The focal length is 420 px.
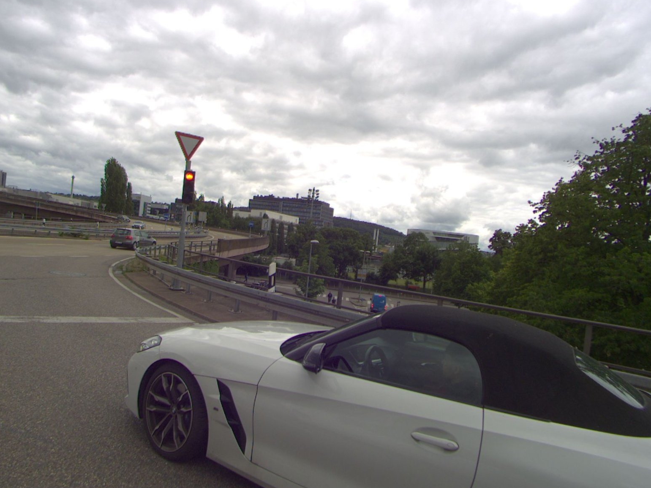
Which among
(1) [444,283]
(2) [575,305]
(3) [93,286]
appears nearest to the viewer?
(3) [93,286]

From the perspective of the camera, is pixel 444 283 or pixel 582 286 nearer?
pixel 582 286

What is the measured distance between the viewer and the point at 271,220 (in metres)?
59.9

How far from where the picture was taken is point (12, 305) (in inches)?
277

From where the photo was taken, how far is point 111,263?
18545 millimetres

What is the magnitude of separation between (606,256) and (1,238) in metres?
31.4

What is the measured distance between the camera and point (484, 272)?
52.1 metres

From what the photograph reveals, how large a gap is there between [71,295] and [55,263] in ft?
26.7

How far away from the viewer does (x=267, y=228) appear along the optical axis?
60253mm

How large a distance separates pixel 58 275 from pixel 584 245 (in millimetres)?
18155

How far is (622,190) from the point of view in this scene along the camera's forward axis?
49.7 feet

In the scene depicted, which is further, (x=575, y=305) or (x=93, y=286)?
(x=575, y=305)

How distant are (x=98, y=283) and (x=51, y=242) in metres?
18.9

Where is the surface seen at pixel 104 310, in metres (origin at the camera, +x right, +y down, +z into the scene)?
(-4.32, 1.24, 7.84)

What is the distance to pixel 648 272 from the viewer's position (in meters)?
13.2

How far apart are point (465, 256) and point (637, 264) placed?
45.6 metres

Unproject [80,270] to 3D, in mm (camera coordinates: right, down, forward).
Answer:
(-8716, 899, 14219)

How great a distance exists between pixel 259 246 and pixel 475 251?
27.2 m

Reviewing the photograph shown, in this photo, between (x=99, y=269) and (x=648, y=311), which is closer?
(x=648, y=311)

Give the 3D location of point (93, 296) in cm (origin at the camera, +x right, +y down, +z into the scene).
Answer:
(-534, 115, 921)

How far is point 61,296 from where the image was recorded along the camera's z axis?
862 centimetres

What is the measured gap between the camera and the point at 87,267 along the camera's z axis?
1554 centimetres

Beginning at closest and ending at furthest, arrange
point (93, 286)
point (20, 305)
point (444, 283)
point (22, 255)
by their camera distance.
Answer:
point (20, 305) → point (93, 286) → point (22, 255) → point (444, 283)
